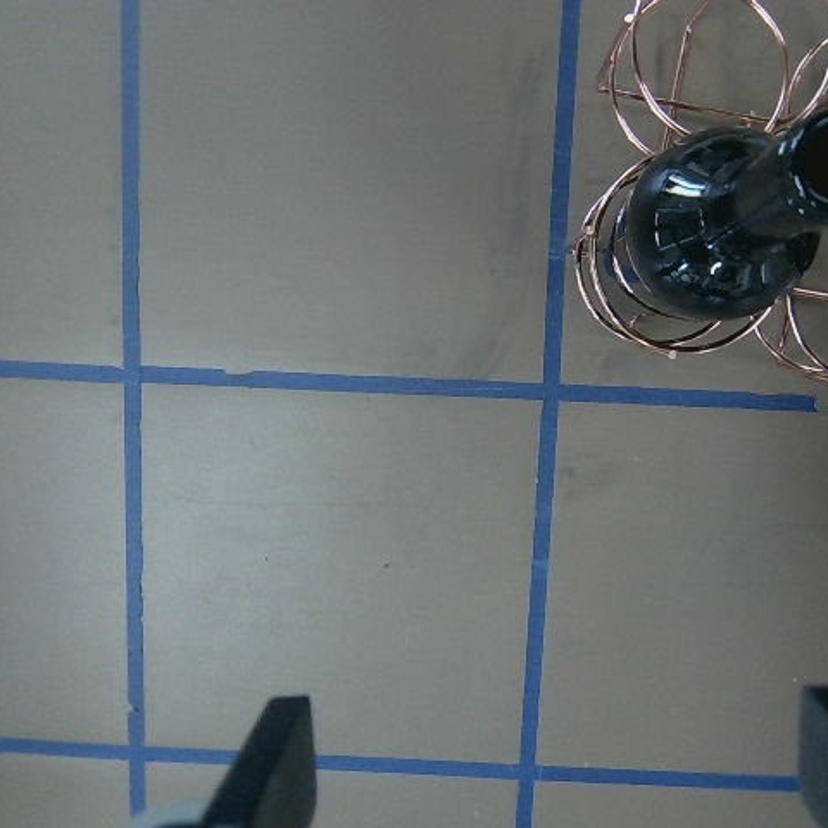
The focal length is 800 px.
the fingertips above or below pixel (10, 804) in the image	Above.
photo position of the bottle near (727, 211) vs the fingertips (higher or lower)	Higher.
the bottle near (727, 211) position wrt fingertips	Right by 6.4 centimetres, up by 11.5 centimetres, forward by 10.9 centimetres.
